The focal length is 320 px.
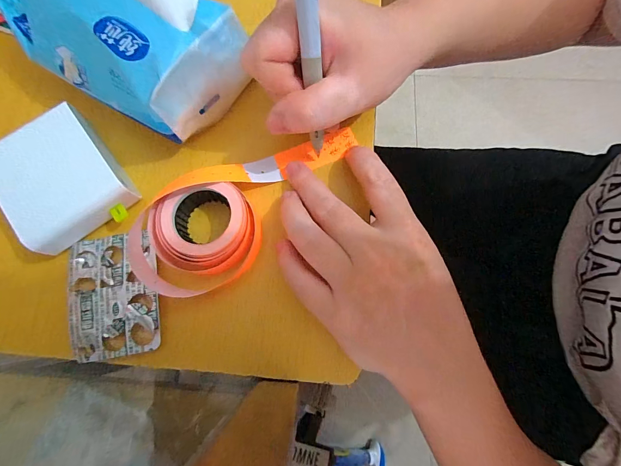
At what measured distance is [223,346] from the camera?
0.659 ft

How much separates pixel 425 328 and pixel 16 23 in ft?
1.08

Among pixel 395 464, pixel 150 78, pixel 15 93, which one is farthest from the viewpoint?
pixel 395 464

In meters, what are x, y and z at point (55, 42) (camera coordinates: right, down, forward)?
(-0.156, -0.116, 0.193)

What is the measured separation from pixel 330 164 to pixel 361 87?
2.37 inches

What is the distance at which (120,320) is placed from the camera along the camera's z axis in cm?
19.6

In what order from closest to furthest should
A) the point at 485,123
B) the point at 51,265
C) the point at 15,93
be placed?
the point at 51,265 < the point at 15,93 < the point at 485,123

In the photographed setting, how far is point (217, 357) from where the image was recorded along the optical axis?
0.651ft

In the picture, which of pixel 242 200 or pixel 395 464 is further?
pixel 395 464

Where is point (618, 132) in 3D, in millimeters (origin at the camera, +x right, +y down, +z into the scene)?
(903, -294, 926)

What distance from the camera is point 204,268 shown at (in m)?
0.19

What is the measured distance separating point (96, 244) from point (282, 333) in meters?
0.14

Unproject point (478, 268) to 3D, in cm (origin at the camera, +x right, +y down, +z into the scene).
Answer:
(21.9, 4.6, 41.1)

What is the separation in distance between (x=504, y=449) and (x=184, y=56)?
1.023 ft

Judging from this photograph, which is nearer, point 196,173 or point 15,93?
point 196,173

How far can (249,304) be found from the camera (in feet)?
0.69

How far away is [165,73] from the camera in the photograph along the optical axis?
171mm

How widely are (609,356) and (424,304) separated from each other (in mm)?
154

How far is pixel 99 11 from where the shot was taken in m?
0.17

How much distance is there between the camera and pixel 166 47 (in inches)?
6.76

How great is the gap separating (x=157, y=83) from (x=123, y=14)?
40 mm

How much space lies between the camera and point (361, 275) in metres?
0.17

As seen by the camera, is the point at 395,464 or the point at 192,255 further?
the point at 395,464
